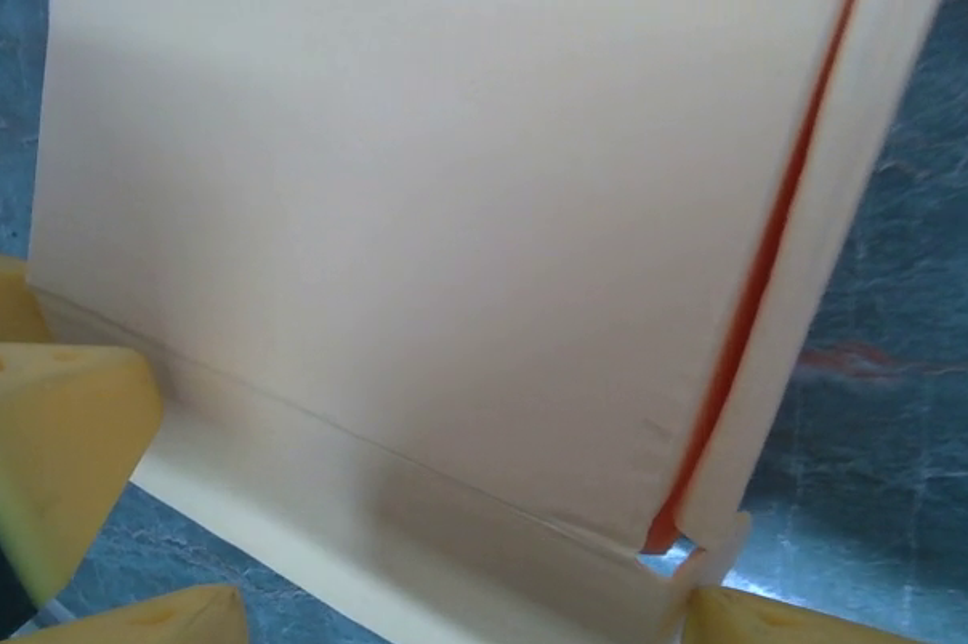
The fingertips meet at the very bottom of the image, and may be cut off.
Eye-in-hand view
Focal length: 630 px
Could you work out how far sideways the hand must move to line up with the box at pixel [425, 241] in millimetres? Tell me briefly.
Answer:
5 millimeters left, more or less.
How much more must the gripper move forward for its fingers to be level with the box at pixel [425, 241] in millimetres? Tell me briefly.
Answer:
Around 18 millimeters forward.
